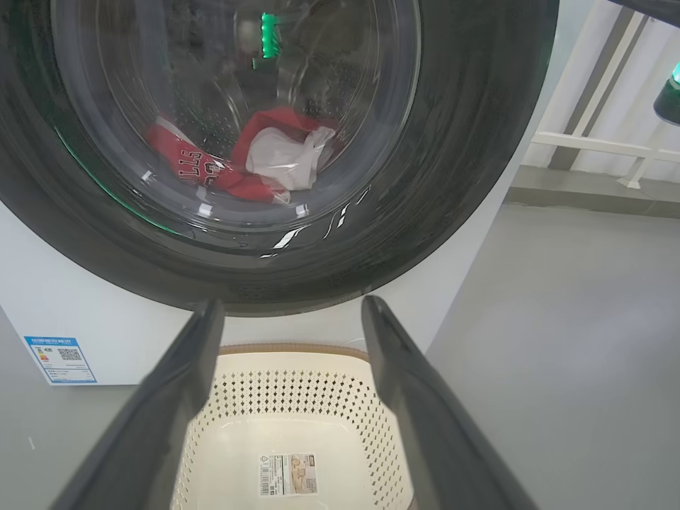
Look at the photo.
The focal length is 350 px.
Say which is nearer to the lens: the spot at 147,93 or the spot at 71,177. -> spot at 71,177
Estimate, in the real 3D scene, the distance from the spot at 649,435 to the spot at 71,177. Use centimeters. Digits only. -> 97.4
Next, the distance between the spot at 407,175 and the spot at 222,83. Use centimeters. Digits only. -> 24.4
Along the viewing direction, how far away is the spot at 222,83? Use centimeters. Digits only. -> 39.9
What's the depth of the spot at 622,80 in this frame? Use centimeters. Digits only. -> 139.7
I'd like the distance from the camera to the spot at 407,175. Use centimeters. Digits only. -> 34.6
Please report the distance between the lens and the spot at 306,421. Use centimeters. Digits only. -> 53.6
